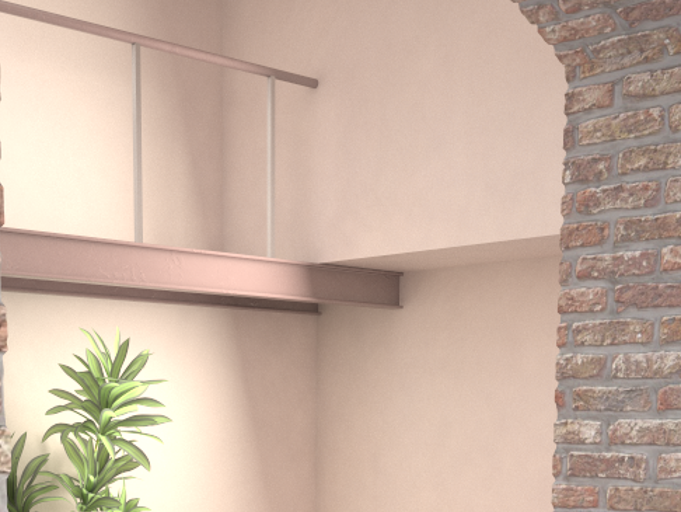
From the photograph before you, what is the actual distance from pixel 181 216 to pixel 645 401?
4.93 meters

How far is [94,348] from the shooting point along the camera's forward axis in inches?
250

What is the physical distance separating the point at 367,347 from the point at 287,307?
22.2 inches

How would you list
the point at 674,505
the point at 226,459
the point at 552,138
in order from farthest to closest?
the point at 226,459, the point at 552,138, the point at 674,505

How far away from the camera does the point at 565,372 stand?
126 inches

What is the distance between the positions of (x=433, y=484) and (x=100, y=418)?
2.16 m

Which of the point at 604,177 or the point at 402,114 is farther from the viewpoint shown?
the point at 402,114

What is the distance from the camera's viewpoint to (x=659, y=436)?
2.99 metres

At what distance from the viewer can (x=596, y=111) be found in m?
3.24

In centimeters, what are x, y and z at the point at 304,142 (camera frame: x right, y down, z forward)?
(-20, -59, 741)

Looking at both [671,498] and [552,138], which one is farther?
[552,138]

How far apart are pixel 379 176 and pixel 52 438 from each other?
2.21 meters

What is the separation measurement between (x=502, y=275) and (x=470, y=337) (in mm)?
388

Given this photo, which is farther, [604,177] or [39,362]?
[39,362]

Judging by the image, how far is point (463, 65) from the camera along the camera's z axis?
21.8 feet

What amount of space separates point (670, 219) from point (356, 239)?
4064mm

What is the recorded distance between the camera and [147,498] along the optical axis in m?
7.15

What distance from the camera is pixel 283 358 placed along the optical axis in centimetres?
798

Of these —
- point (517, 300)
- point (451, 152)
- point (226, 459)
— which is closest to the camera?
point (451, 152)

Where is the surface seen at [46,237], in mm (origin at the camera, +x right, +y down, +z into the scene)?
(-1357, -77, 6056)

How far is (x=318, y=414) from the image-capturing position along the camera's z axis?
8.12 meters

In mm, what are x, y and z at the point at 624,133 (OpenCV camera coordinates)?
(660, -267, 3167)

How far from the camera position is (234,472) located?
7.62m
